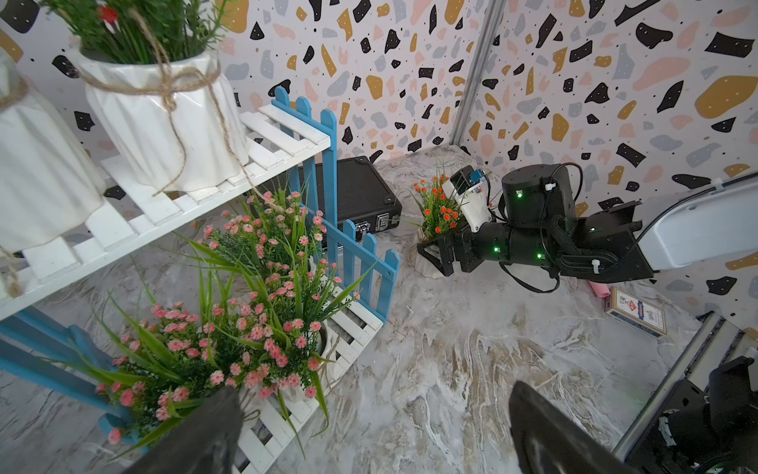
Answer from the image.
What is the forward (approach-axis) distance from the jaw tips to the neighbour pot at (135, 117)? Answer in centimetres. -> 12 cm.
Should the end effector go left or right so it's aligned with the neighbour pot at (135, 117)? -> Left.
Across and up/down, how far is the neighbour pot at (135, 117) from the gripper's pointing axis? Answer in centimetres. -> Left 15 cm / up 8 cm.
